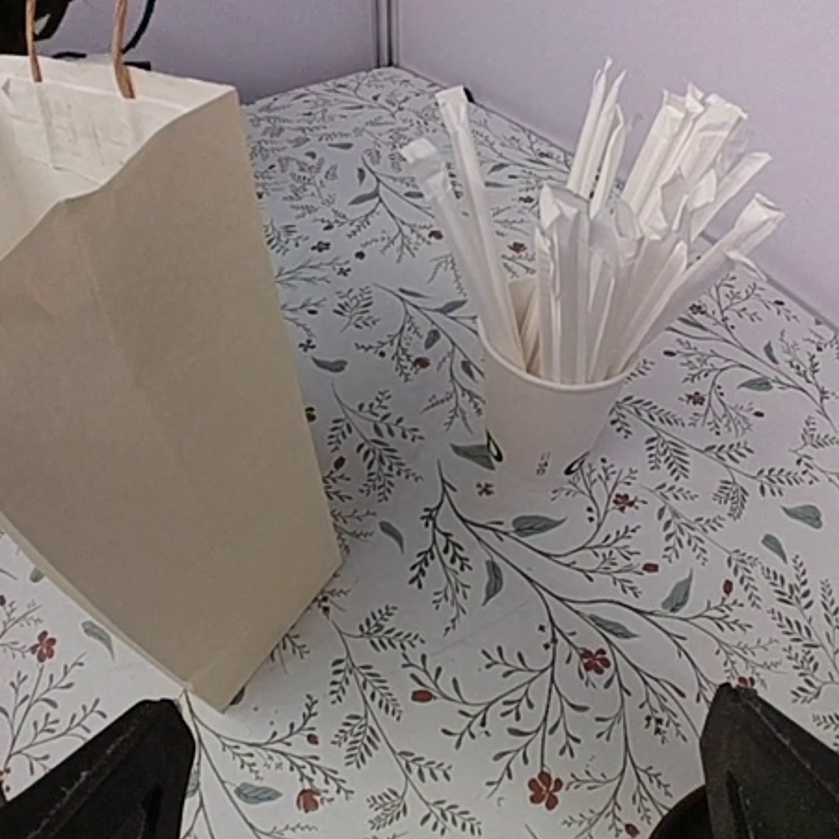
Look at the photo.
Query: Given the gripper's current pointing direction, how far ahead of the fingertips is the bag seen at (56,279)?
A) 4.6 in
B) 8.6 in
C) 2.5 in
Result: C) 2.5 in
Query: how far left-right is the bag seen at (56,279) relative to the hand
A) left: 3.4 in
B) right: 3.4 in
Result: A) left: 3.4 in
